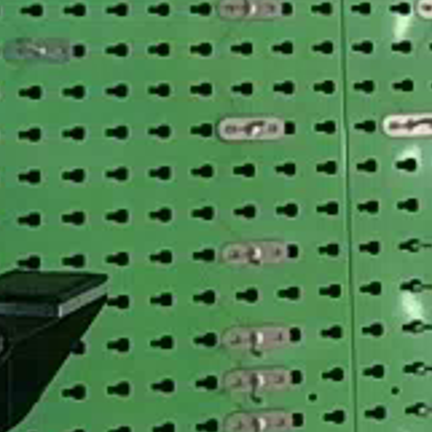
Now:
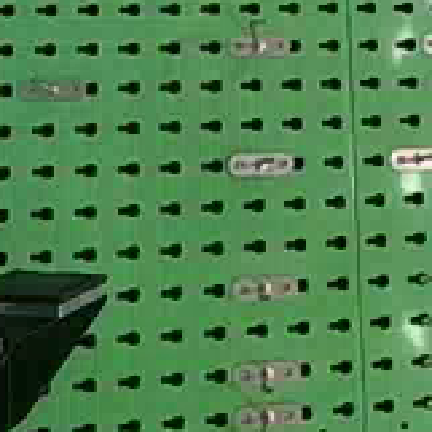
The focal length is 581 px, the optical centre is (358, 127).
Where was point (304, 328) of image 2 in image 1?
[294, 293]
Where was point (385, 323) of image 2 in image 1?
[375, 289]
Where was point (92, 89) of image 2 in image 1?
[79, 51]
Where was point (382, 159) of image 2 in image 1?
[374, 125]
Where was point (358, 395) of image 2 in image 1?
[348, 360]
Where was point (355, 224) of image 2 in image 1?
[347, 189]
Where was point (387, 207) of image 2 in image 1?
[379, 174]
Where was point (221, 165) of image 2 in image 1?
[210, 128]
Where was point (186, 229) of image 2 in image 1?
[175, 193]
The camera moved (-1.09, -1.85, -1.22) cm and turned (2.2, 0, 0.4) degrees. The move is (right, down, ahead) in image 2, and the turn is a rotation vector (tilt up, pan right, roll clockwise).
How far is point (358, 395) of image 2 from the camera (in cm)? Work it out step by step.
In image 1: (348, 360)
Lens distortion: small
Without the rotation = (348, 360) rotated by (-2.2, 0, -0.4) degrees = (350, 386)
Parallax in y = 386 - 395 = -9 px, too small to triangulate
Depth ≈ 78.9 cm
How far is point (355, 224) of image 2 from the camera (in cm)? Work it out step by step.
In image 1: (347, 189)
Lens distortion: small
Without the rotation = (347, 189) rotated by (-2.2, 0, -0.4) degrees = (347, 212)
Parallax in y = 212 - 224 = -12 px
Pixels from centre = 212 - 127 = 85 px
Depth = (focal length · move down - pixels from centre · move ahead) / parallax = (581 · (-1.85) - 85 · (-1.22)) / (-12) = (-1074.85 - (-103.7)) / (-12) = -971.15 / (-12) = 80.9 cm
